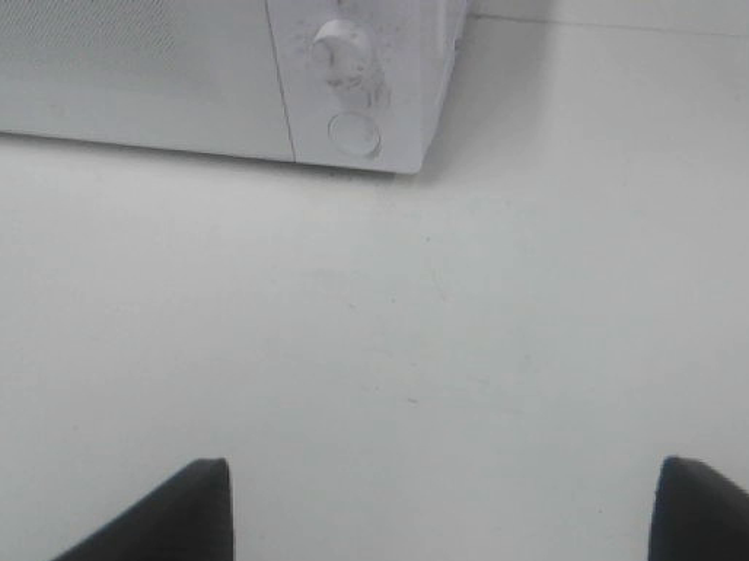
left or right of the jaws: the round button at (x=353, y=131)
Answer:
left
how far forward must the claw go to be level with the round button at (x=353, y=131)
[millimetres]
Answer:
roughly 412 millimetres
